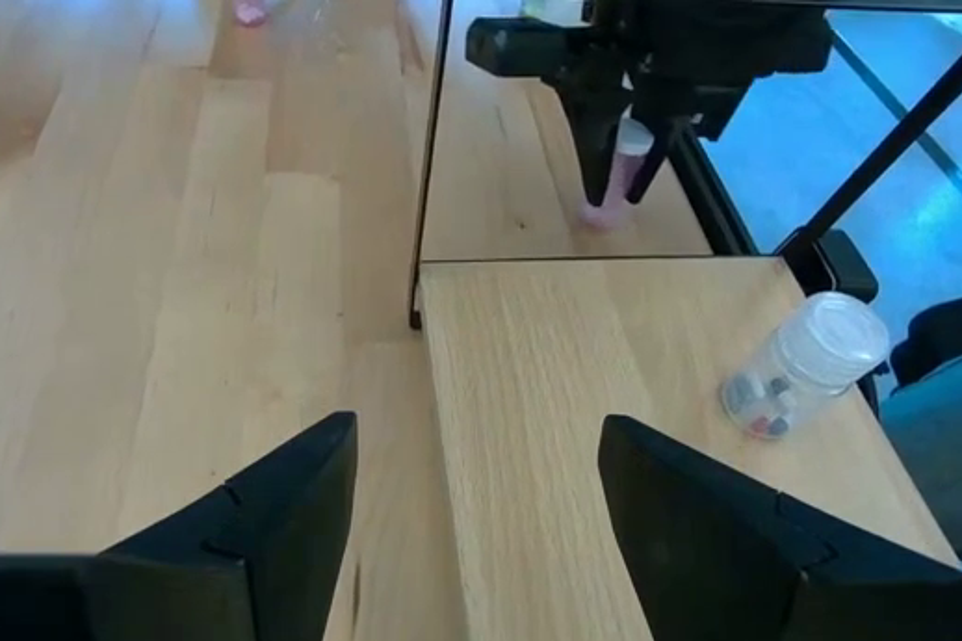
- How long is a straight line from the fingertips to the pink bottle at <600, 216>?
- Around 316 millimetres
- To center the gripper on the white cap at <832, 335>, go left or right?
- Right
- In the direction the gripper is pointing, how far off is the white cap at <832, 335>?
- Around 106 millimetres
